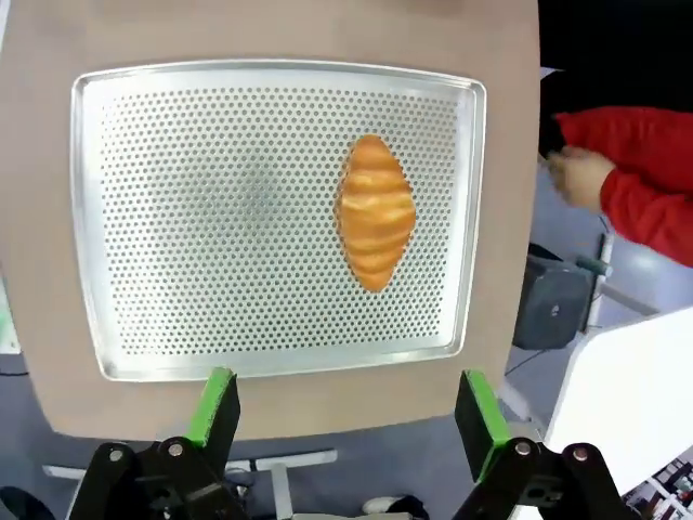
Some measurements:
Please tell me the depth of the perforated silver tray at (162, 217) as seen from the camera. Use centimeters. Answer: 33.5 cm.
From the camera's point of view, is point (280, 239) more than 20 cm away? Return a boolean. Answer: true
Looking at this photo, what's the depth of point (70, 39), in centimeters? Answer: Around 26.1 cm.
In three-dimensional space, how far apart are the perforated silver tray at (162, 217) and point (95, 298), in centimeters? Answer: I get 11.3 cm.
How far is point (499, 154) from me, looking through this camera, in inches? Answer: Around 15.6 in.
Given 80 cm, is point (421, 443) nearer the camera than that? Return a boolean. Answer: false
